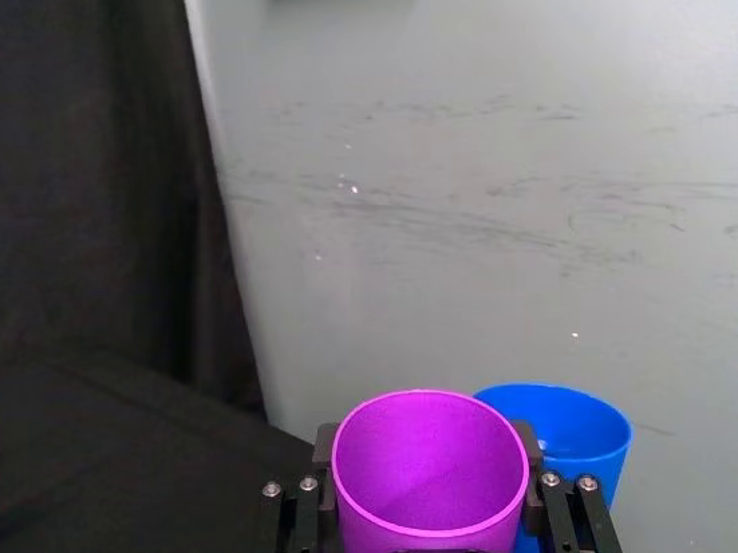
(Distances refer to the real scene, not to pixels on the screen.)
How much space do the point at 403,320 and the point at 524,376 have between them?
0.187 metres

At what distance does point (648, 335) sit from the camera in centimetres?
53.4

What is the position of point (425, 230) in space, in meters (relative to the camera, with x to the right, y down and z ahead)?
(0.073, -0.059, 0.682)

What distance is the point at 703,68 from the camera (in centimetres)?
44.0

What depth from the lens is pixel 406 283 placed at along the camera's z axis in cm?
72.8

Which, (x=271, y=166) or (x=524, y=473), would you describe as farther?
(x=271, y=166)

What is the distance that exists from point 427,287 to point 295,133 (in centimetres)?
30.7

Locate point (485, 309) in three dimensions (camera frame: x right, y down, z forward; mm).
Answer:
(146, 42, 657)

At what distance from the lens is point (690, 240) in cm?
48.4

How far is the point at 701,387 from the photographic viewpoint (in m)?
0.515

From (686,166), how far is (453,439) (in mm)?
431

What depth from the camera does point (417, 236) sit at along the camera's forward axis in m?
0.695

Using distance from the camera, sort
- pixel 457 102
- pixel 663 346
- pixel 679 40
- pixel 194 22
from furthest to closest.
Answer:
pixel 194 22 → pixel 457 102 → pixel 663 346 → pixel 679 40

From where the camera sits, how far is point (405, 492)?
17.1 cm

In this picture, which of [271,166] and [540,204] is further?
[271,166]

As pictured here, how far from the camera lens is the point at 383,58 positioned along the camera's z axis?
64.9 cm

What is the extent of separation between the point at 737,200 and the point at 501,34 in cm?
28.1

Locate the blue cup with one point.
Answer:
(568, 437)
